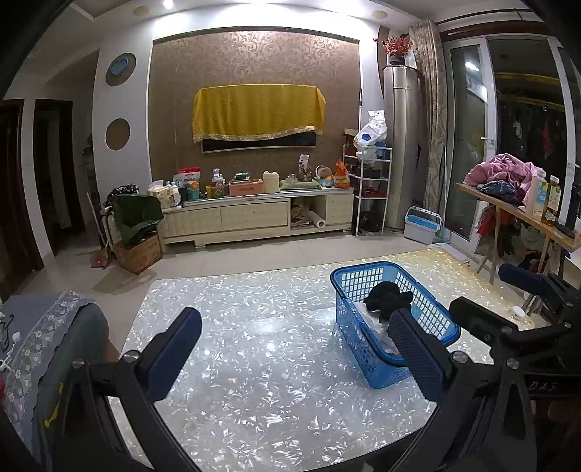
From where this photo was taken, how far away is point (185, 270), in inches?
The distance from the camera to point (185, 270) is 57 in.
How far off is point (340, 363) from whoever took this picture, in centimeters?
From the lens, point (340, 363) is about 39 cm away.
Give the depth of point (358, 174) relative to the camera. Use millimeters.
Point (358, 174) appears at a camera distance of 1782 mm.
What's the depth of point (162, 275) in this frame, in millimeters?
Point (162, 275) lies at roughly 1371 mm from the camera.
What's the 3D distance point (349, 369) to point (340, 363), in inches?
The actual distance between point (349, 369) and point (340, 363) is close to 1 in.
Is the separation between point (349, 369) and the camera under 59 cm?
yes
